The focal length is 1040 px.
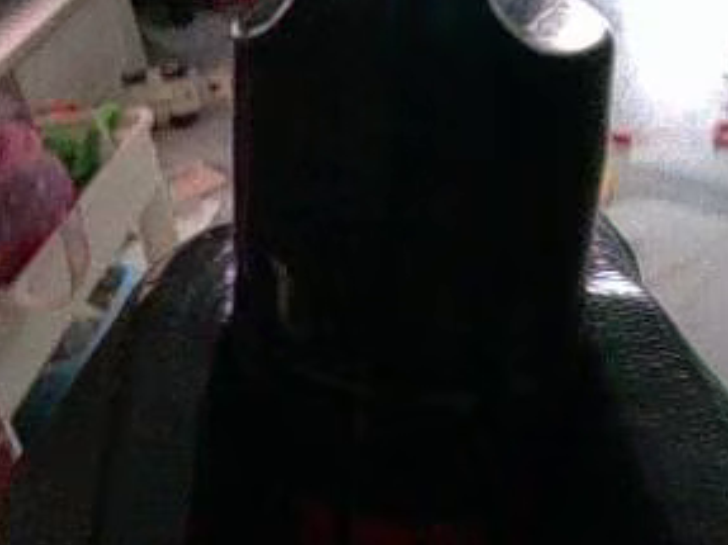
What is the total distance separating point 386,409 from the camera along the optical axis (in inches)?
2.56

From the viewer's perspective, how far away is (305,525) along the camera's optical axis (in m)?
0.071

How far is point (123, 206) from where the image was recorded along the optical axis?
3.580 feet

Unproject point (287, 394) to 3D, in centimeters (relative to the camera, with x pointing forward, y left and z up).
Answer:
(6.7, 0.5, -0.8)

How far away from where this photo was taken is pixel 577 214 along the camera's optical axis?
6.2 cm

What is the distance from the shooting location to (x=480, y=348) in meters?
0.063

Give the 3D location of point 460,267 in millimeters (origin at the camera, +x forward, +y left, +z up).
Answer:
(61, -5, 0)

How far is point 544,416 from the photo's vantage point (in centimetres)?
6.7

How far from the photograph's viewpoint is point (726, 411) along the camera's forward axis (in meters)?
0.067

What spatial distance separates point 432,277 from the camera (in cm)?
6.1

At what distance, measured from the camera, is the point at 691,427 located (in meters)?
0.065

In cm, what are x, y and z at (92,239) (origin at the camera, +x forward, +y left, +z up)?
(101.7, 27.3, 3.3)
